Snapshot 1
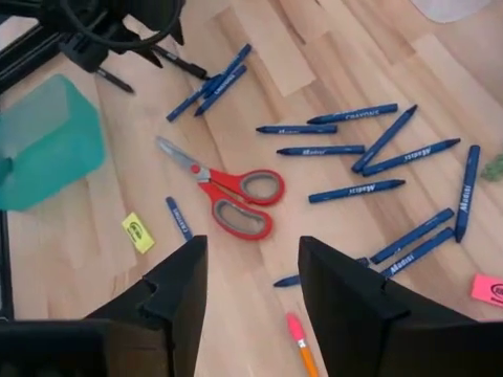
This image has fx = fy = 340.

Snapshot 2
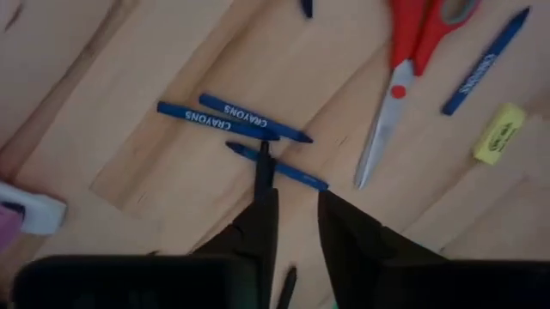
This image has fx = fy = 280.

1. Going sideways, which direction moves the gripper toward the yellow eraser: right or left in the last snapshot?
Right.
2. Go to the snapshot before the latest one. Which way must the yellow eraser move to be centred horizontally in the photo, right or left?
Right.
